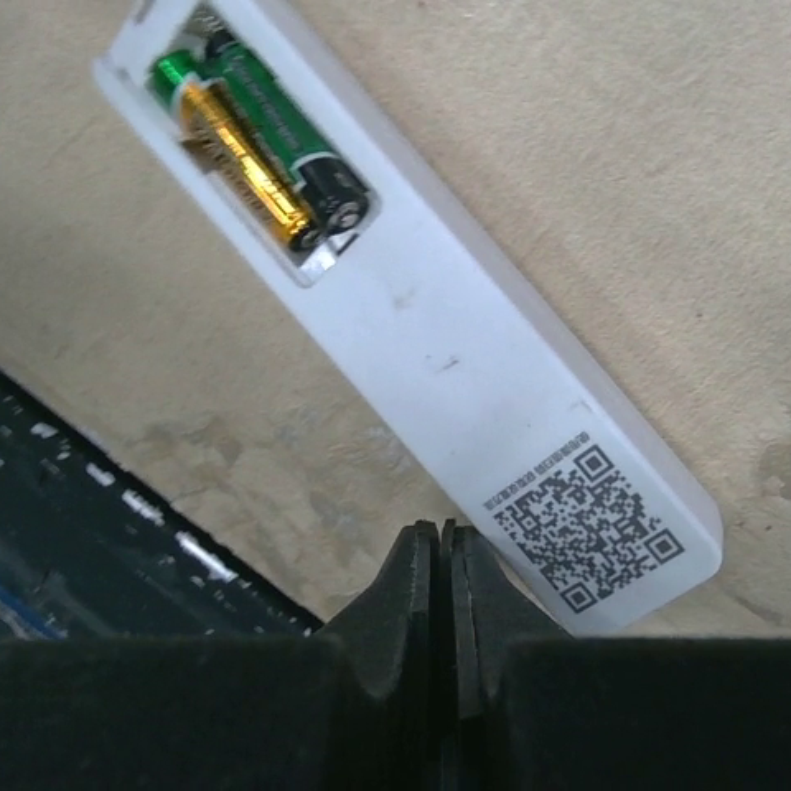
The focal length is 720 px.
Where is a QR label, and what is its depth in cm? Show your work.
Pixel: (577, 523)
Opposite edges: (544, 479), (631, 585)
Apparent size = sqrt((631 - 544)^2 + (585 - 479)^2) = 137 px
Real size: about 2.5 cm
Depth = focal length * real size / apparent size = 720 * 2.5 / 137 = 13.1 cm
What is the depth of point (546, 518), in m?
0.13
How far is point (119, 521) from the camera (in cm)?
19.3
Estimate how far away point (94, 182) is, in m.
0.17
